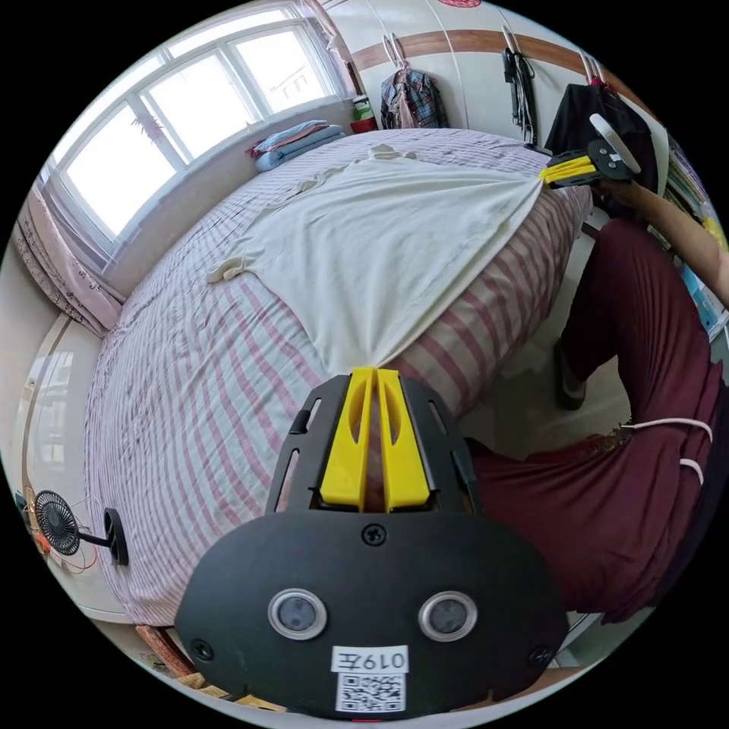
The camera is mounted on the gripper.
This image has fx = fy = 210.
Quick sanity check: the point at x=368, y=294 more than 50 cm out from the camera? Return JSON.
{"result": false}
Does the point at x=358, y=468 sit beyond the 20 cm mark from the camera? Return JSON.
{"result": false}
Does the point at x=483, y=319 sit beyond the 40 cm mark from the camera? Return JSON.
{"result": false}
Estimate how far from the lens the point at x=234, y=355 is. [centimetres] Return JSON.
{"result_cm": 23.9}
